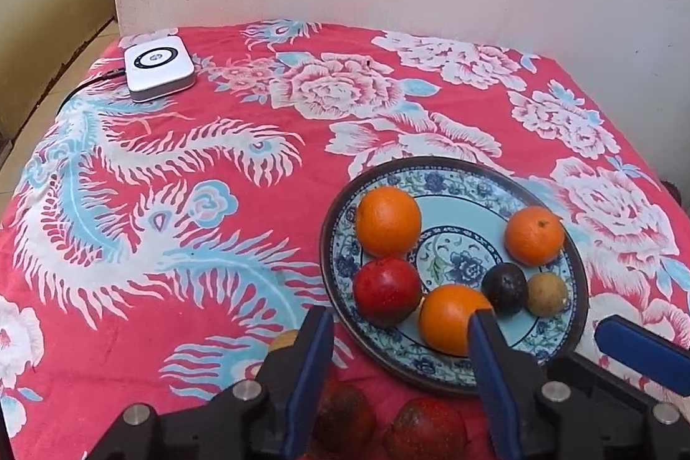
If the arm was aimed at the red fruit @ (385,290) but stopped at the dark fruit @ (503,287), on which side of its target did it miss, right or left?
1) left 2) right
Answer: 2) right
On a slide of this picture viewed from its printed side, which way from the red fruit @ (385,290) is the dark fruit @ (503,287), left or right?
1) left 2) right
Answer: 2) right
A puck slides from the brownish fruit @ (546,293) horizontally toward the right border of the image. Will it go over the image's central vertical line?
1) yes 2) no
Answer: 2) no
